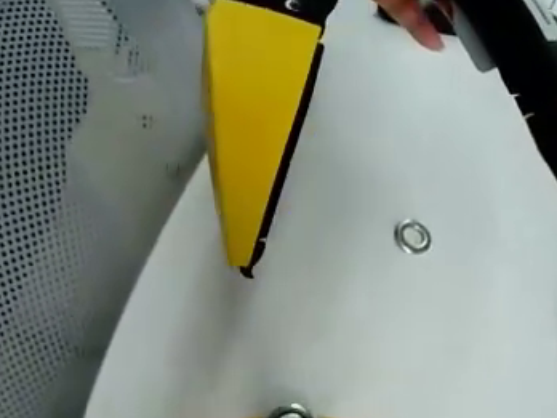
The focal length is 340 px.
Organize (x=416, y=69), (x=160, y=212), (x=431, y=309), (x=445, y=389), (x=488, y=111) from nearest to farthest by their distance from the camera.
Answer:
1. (x=445, y=389)
2. (x=431, y=309)
3. (x=160, y=212)
4. (x=488, y=111)
5. (x=416, y=69)

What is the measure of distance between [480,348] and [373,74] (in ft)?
0.648

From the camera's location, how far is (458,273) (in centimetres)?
14.4

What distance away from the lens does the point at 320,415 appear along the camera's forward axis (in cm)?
11.0

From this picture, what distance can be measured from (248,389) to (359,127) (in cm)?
15.6

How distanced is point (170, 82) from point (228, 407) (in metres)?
0.162

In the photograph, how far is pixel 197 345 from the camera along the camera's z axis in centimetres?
12.5

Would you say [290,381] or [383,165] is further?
[383,165]

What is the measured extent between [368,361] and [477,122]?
189 mm

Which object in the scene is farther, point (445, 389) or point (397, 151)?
point (397, 151)

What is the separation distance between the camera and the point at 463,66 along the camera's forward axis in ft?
0.855

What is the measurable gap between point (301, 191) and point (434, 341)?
9.5 cm

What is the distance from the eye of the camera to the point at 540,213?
0.552ft

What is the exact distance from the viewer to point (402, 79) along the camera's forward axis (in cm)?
23.4

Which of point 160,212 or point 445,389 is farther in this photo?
point 160,212

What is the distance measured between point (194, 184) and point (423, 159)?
0.422 ft

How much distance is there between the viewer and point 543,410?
10.3 cm

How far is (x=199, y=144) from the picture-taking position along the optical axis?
19.6 centimetres

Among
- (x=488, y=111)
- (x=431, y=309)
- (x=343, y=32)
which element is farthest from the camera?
(x=343, y=32)

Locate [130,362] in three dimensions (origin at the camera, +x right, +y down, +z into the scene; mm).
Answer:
(-62, 61, 120)

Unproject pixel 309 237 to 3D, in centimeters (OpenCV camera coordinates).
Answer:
(1.4, 1.3, 15.4)

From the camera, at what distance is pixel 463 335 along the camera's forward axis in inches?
5.00

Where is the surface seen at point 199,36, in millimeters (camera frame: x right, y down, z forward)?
(-47, -108, 185)
